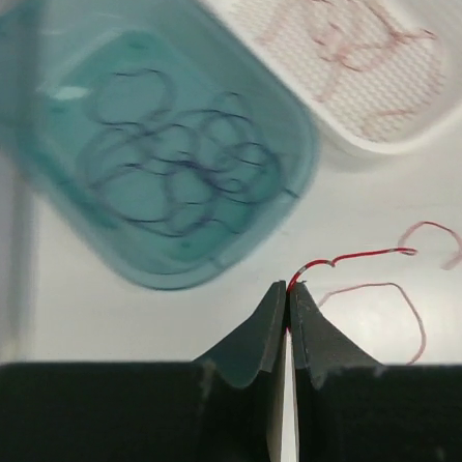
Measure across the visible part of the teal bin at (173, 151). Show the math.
Real span ≈ 25.2 cm
Edges: (52, 199), (229, 33)
Span in the image = √((229 - 52)² + (199 - 33)²) = 243 px
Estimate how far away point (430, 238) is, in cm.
48.3
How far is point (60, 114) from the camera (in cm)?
49.6
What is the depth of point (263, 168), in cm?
48.9
